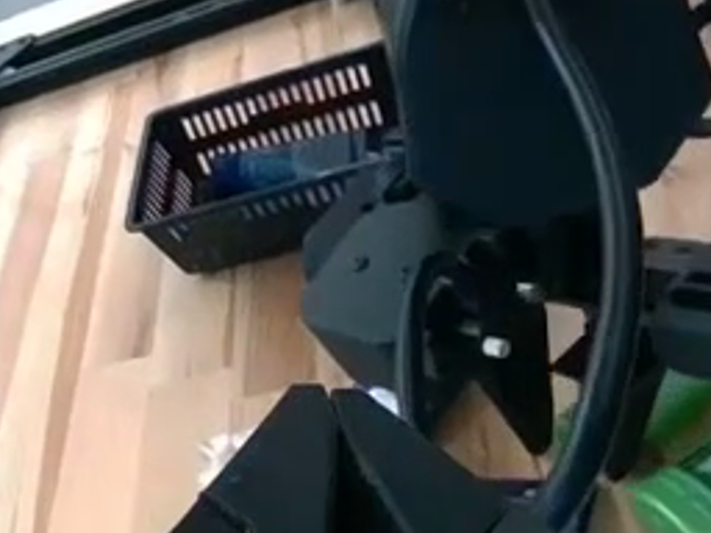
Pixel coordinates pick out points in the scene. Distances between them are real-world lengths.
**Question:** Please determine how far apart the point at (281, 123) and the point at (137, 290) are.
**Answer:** Straight-line distance, the point at (281, 123) to the point at (137, 290): 13.2 centimetres.

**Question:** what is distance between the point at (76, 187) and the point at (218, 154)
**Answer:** Straight-line distance, the point at (76, 187) to the point at (218, 154): 12.8 centimetres.

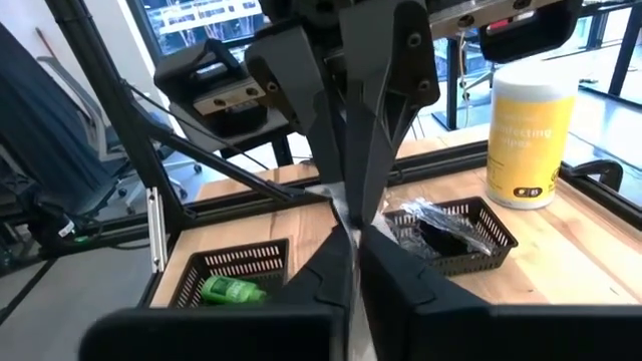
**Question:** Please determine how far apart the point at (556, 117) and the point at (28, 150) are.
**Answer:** Straight-line distance, the point at (556, 117) to the point at (28, 150): 287.9 centimetres.

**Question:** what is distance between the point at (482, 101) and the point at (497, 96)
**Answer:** Straight-line distance, the point at (482, 101) to the point at (497, 96): 295.4 centimetres.

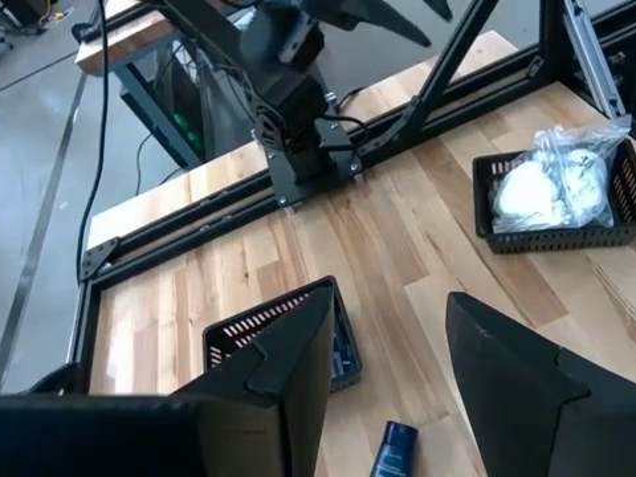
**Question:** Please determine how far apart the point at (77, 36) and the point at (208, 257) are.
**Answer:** Straight-line distance, the point at (77, 36) to the point at (208, 257): 136.5 centimetres.

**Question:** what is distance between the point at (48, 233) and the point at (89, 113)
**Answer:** Straight-line distance, the point at (48, 233) to the point at (89, 113): 129.0 centimetres.

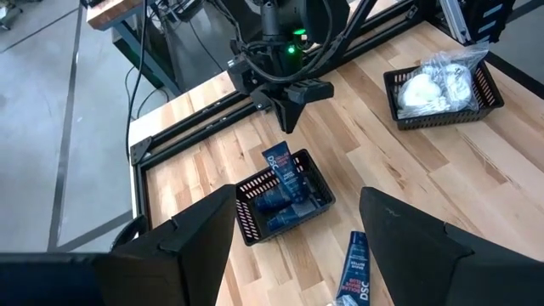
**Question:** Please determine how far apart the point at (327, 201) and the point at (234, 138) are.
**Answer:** Straight-line distance, the point at (327, 201) to the point at (234, 138): 27.6 centimetres.

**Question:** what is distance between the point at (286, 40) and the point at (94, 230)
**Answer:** Straight-line distance, the point at (286, 40) to the point at (94, 230): 197.1 centimetres.

